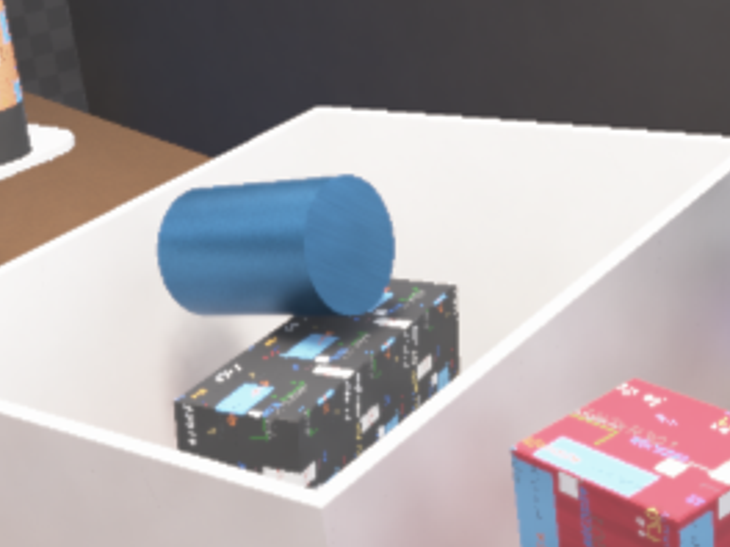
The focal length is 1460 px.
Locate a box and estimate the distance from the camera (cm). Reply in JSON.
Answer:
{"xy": [324, 388], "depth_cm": 71.2}

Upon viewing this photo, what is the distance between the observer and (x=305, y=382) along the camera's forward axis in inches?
28.33

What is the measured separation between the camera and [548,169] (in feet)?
2.881

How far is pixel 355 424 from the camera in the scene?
2.419 feet

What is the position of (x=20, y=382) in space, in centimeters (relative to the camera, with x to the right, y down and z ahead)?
(-18.5, 5.9, 77.8)

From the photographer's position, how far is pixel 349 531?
52.6 cm

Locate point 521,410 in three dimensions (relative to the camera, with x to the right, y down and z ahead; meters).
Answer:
(0.064, 0.056, 0.618)

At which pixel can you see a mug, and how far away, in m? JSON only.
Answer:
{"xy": [277, 247], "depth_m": 0.743}

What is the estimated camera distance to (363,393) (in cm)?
74.3

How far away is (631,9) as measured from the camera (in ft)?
4.180

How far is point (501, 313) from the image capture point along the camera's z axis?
3.088 feet

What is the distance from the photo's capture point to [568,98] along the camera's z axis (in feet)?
4.520
